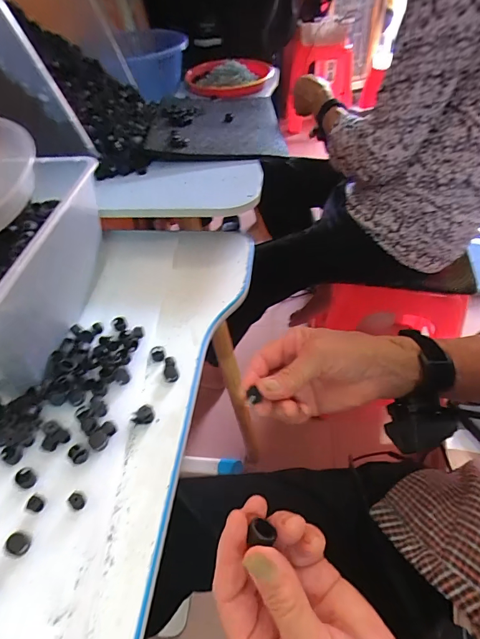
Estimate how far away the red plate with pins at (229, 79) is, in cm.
94.1
